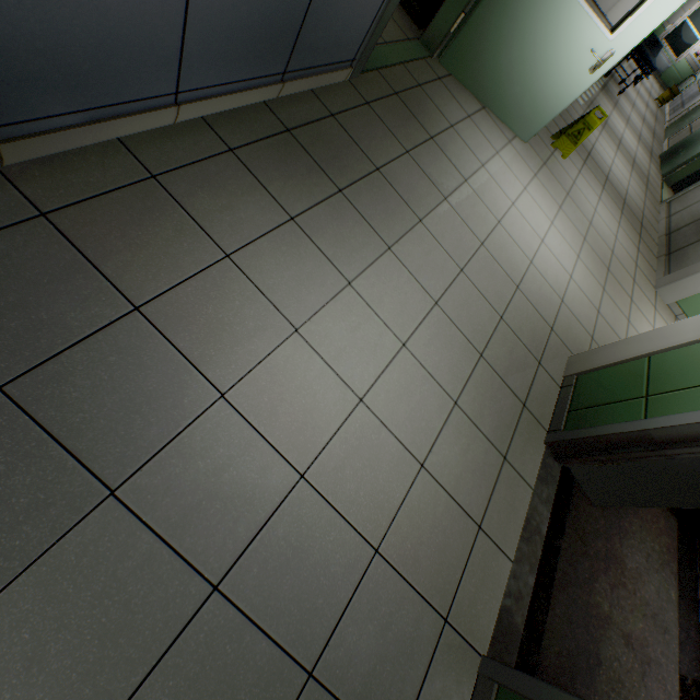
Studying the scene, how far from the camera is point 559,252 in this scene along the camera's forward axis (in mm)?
3824

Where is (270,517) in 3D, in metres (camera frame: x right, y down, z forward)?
(-0.33, 0.69, 1.44)

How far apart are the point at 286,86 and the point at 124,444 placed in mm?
2357

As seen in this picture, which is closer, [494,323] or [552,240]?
[494,323]

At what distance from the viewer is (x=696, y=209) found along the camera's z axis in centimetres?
605

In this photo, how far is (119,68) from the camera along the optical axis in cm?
143

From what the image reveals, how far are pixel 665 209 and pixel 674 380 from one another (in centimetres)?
692

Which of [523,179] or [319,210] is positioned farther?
[523,179]

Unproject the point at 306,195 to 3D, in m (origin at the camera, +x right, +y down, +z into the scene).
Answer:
(-0.27, -0.96, 2.17)

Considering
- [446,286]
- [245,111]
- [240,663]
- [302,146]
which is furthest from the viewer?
[446,286]

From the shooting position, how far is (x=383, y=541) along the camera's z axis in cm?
165

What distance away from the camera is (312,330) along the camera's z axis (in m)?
1.85

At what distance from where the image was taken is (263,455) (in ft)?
4.94

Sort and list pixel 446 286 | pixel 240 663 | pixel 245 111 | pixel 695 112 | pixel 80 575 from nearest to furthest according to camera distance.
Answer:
1. pixel 80 575
2. pixel 240 663
3. pixel 245 111
4. pixel 446 286
5. pixel 695 112

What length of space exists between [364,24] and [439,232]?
150 cm

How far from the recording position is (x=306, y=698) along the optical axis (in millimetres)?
1293

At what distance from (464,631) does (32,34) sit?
2928mm

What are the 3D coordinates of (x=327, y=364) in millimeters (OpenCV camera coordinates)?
(-117, 77, 1828)

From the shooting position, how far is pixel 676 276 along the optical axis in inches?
196

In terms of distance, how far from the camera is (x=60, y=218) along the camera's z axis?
1419 mm

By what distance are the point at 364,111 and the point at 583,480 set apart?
129 inches

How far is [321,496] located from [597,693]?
2068 mm

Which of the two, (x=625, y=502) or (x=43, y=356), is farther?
(x=625, y=502)
